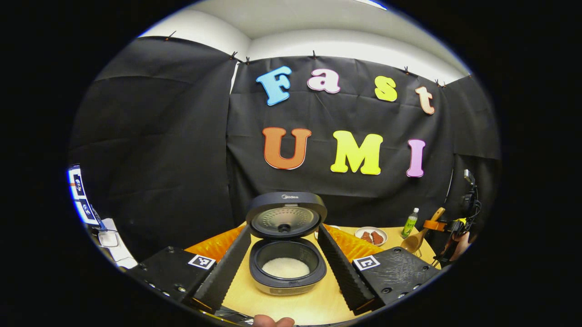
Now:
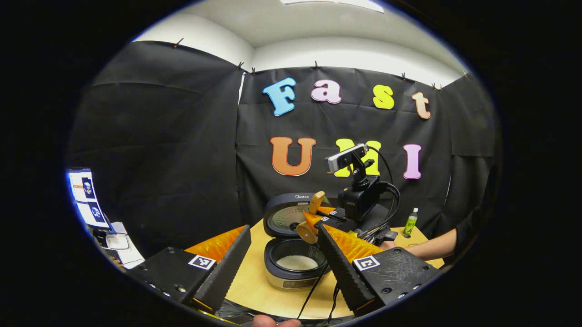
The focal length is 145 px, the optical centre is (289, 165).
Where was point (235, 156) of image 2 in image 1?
[226, 148]
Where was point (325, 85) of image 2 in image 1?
[323, 74]
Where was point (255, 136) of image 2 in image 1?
[247, 127]
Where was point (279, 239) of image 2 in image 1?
[267, 240]
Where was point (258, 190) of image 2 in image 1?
[249, 184]
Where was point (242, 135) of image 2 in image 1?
[233, 126]
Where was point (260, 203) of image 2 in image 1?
[250, 198]
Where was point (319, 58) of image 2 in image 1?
[318, 48]
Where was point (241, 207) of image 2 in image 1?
[232, 203]
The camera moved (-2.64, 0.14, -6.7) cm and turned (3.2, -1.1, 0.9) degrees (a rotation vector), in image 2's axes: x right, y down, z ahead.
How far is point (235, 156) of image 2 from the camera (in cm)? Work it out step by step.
In image 1: (226, 148)
Lens distortion: small
Without the rotation = (226, 148) rotated by (-3.2, 1.1, -0.9) degrees = (229, 157)
Shift in x = 229 - 235 = -6 px, too small to triangulate
Depth by eye ≈ 101.3 cm
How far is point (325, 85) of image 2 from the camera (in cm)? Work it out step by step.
In image 1: (323, 74)
Lens distortion: too large to triangulate
Depth by eye ≈ 88.2 cm
